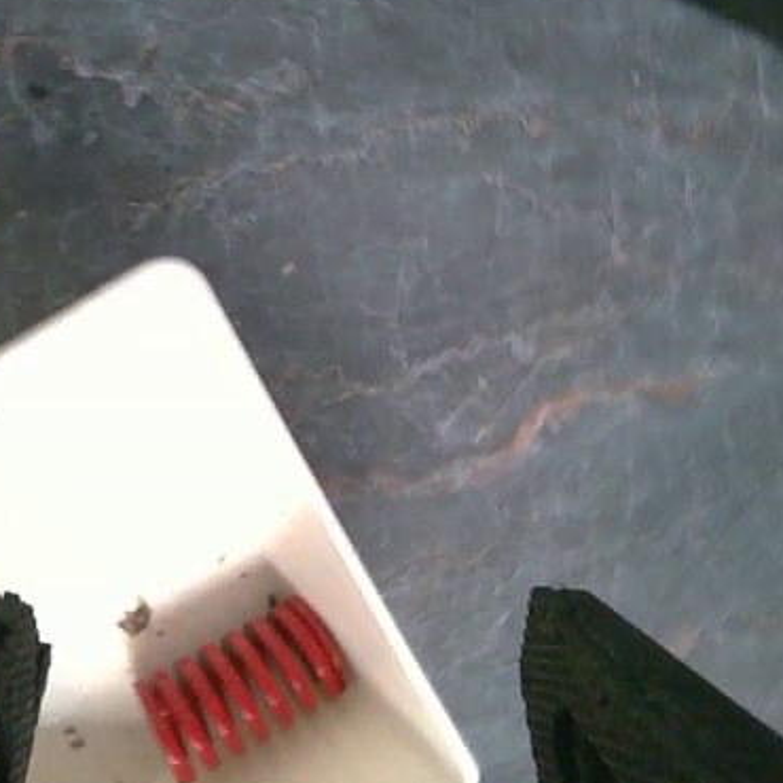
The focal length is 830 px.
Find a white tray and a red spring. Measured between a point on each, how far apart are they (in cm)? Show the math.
White tray: at (108, 464), depth ≈ 21.9 cm
Red spring: at (286, 648), depth ≈ 23.0 cm
Offset across the image ≈ 7.0 cm
Depth offset = 23.0 − 21.9 = 1.1 cm
Straight-line distance = √(offset across the image² + depth offset²) = √(7.0² + 1.1²) = 7.1 cm
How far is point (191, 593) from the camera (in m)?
0.231
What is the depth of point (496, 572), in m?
0.265
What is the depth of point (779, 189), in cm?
28.5
